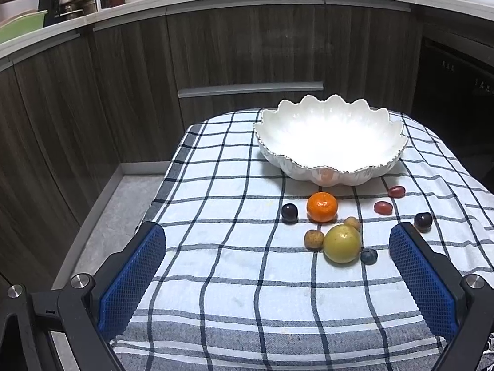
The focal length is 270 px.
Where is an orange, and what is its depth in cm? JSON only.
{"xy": [321, 204], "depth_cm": 36.8}
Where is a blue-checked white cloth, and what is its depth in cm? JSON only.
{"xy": [244, 326], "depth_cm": 24.3}
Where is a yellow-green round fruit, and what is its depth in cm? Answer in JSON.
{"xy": [343, 242], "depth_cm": 30.0}
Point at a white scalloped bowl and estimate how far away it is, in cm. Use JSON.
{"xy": [333, 141], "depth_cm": 56.1}
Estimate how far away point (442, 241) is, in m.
0.320
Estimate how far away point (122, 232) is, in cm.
93.6
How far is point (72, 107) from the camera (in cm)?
81.2
